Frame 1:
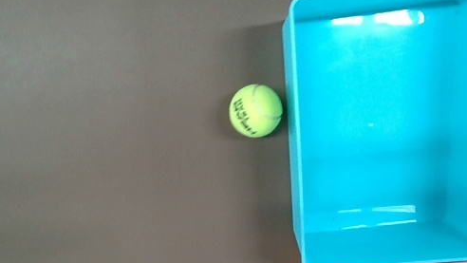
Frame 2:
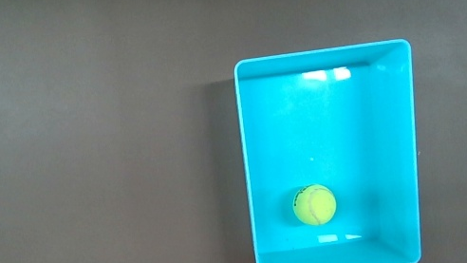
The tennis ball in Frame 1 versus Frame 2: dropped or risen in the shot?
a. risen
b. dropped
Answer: a
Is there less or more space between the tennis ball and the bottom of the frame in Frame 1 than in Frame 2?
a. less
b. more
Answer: b
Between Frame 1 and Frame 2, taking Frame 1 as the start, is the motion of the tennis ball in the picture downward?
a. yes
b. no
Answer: a
